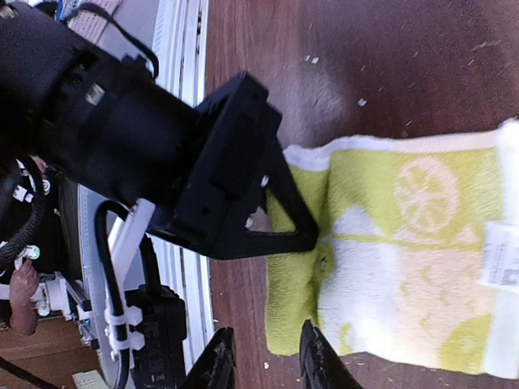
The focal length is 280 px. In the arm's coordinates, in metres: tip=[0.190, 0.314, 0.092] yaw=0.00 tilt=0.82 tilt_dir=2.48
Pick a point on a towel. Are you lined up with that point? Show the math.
Towel: at (388, 287)
Spot straight below the gripper: (347, 291)
Error right in the picture ~ 0.023 m
Error up in the picture ~ 0.003 m
Picture right, in the arm's axes = (cos(yaw), sin(yaw)) = (cos(0.00), sin(0.00)) = (1.000, 0.000)
Picture up, in the arm's axes = (-sin(yaw), cos(yaw)) = (0.000, 1.000)
Move = error right * picture right + error up * picture up = 0.023 * (1.000, 0.000) + 0.003 * (0.000, 1.000) = (0.023, 0.003) m
New position = tip + move = (0.190, 0.314) + (0.023, 0.003) = (0.213, 0.317) m
Distance to move = sqrt(0.023**2 + 0.003**2) = 0.023 m
Lined up (within 0.02 m)? 0.023 >= 0.02, so no
